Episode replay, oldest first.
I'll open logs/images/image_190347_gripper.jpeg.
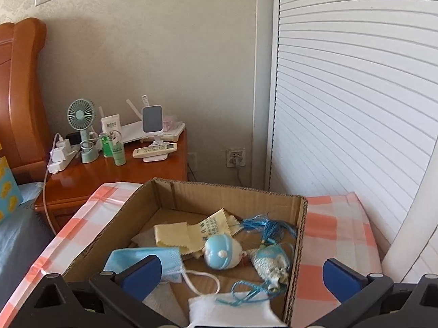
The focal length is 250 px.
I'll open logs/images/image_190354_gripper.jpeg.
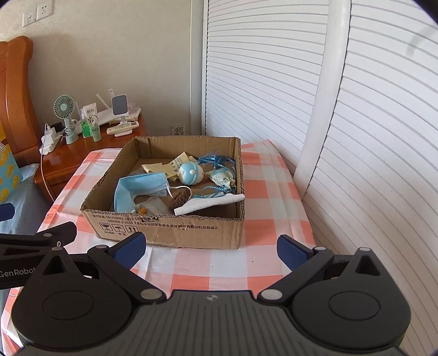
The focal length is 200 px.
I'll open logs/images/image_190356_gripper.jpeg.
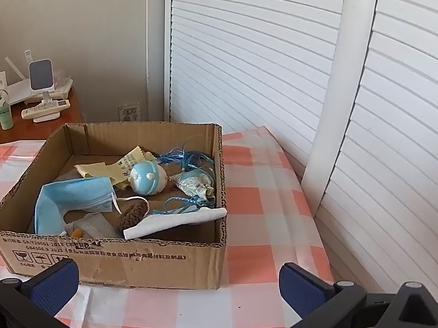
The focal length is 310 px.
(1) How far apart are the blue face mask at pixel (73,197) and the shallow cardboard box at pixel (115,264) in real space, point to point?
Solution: 11.9 centimeters
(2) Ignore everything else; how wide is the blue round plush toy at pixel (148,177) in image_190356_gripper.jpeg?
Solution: 4.8 centimeters
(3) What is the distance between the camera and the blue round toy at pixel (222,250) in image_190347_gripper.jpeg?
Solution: 29.7 centimeters
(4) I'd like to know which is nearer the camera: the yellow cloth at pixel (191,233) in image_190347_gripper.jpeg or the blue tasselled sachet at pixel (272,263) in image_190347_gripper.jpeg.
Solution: The blue tasselled sachet
